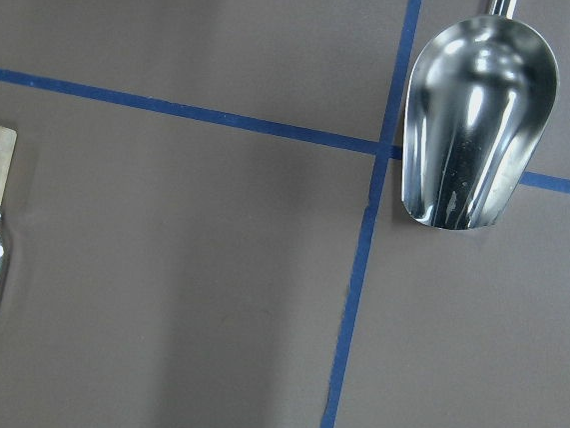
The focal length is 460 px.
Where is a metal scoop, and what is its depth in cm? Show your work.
Position in the image: (477, 131)
Edges: (410, 79), (554, 99)
Size in the image = √((554 − 410)² + (99 − 79)²) = 145 px
Actual size ≈ 9.6 cm
Distance from the camera = focal length × actual size ÷ size in the image = 460 × 9.6 ÷ 145 = 30.5 cm
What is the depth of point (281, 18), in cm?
36.4
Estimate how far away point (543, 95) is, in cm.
31.1
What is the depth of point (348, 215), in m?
0.35
